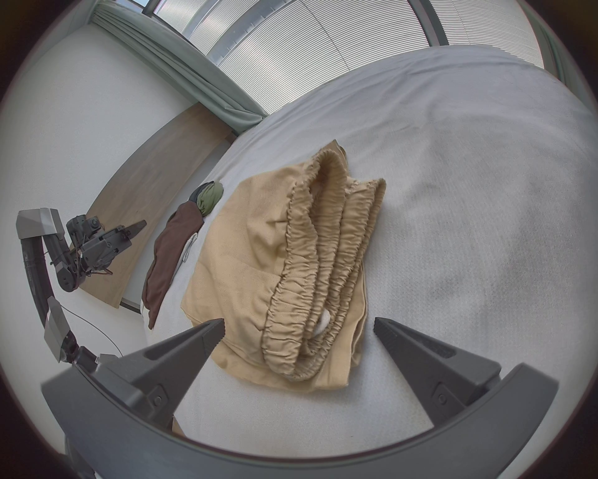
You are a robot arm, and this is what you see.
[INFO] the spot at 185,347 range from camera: 52 mm
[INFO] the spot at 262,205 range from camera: 166 mm
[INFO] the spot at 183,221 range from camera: 469 mm
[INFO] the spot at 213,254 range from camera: 159 mm
